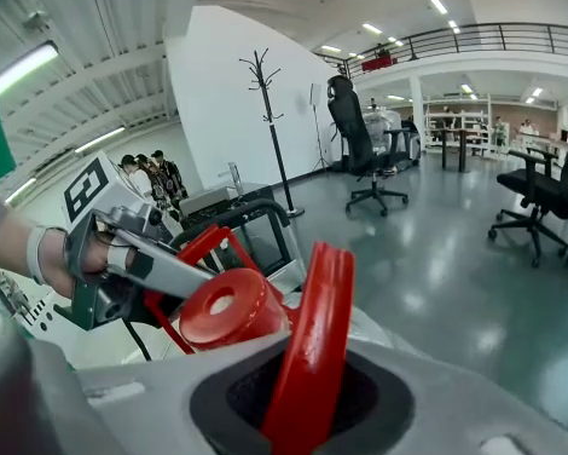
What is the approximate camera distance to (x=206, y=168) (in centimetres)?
225.0

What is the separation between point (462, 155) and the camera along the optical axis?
2121 mm

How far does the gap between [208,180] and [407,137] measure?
11.023 feet

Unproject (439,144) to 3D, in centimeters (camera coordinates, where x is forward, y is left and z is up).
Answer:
(405.7, -449.9, 260.0)

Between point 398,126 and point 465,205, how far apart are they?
1903mm

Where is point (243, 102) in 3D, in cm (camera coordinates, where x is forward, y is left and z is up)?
(243.4, 63.2, 183.1)

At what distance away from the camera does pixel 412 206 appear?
4.998 ft

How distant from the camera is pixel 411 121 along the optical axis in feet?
8.979

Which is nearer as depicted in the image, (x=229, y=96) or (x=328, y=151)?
(x=229, y=96)

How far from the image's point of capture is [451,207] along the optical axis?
1299 millimetres

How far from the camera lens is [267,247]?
1489mm

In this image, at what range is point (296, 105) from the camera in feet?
10.452

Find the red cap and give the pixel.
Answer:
(232, 307)

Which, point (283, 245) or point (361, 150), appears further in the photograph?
point (361, 150)

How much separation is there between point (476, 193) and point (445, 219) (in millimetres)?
967

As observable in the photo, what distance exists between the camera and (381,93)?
16.638 ft

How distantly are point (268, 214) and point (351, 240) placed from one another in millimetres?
654
